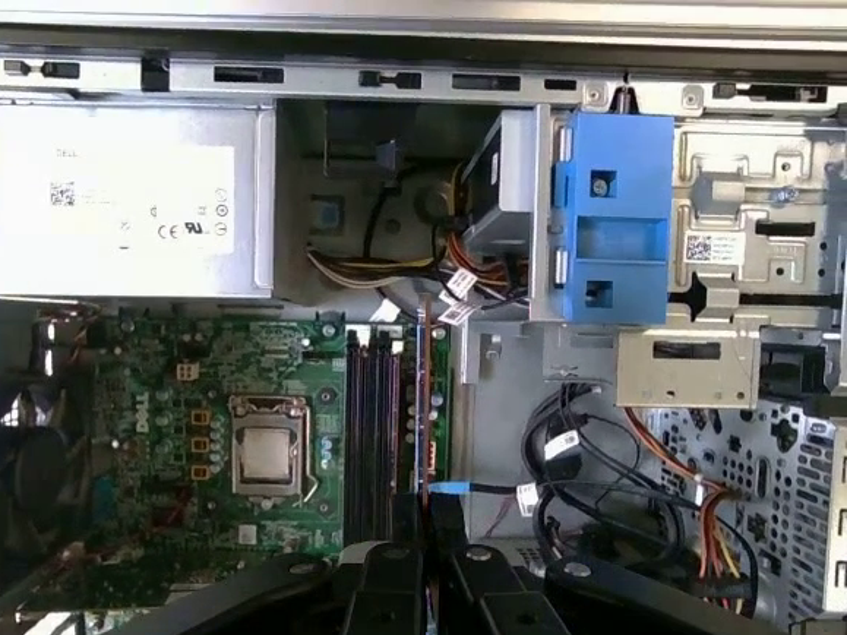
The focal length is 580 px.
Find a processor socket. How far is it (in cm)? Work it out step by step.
Position in the image: (269, 423)
Opposite edges: (269, 397), (269, 496)
Span in pixels = 496 - 397 = 99 px
Physical span ~ 6.6 cm
Depth = focal length * physical span / span in pixels = 580 * 6.6 / 99 = 38.7 cm
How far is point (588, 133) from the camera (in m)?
0.224
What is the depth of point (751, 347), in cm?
23.9
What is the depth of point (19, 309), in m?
0.297
